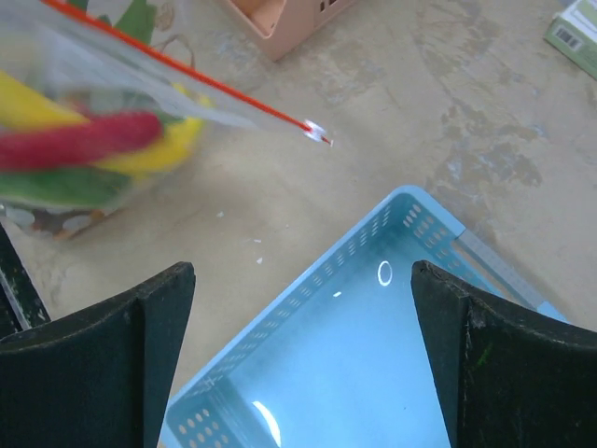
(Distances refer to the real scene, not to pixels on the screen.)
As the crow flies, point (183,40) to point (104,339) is 0.358 m.
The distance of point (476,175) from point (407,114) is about 0.104 m.
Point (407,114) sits 0.422 m from the camera.
